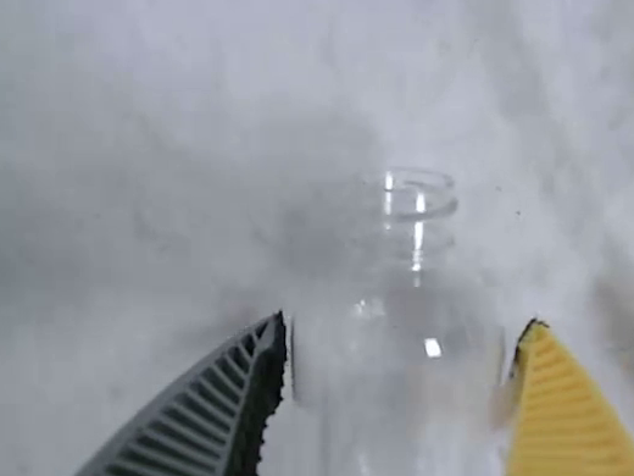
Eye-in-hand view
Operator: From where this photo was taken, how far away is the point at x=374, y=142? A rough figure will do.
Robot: 5in
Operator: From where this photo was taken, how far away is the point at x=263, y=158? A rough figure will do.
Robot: 5in
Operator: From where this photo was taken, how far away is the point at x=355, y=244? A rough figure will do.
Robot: 5in
